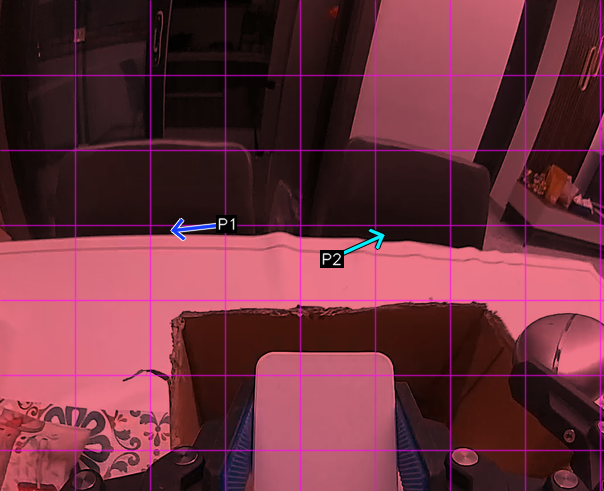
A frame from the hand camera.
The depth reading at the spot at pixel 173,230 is 56.1 centimetres.
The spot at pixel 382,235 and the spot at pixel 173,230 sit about 42.5 centimetres from each other.
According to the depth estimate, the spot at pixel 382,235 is 73.8 centimetres from the camera.
